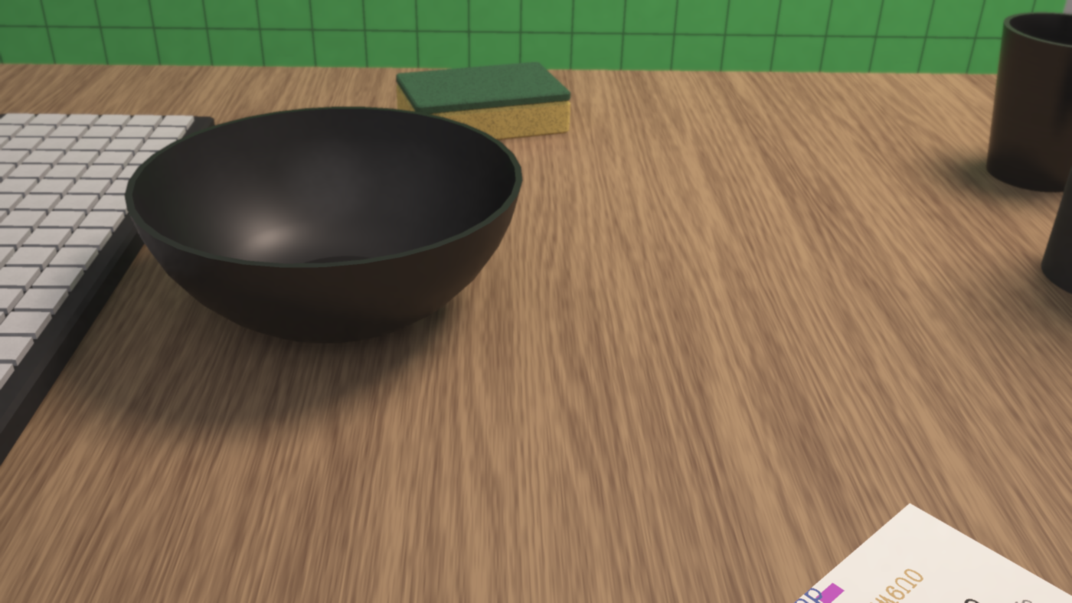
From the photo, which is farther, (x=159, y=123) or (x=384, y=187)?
(x=159, y=123)

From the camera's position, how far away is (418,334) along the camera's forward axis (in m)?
0.446

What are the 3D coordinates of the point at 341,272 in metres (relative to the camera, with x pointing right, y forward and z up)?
(-0.071, 0.372, 0.011)

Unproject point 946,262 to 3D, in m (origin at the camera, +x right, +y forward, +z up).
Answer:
(0.207, 0.515, 0.020)

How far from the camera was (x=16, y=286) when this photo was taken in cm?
44.1

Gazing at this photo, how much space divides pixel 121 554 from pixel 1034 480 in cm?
31.9

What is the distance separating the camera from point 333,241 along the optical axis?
19.87 inches

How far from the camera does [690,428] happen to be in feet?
1.290

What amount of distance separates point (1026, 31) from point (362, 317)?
444mm

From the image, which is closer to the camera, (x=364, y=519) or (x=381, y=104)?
(x=364, y=519)

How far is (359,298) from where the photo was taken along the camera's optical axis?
15.10 inches

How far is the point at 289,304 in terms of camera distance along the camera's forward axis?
382mm

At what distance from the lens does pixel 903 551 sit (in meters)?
0.339

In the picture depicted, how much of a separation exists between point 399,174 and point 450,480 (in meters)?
0.198

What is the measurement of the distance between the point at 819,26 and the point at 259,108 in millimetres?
586

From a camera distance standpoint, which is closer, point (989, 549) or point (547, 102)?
point (989, 549)

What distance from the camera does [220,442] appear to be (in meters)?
0.379
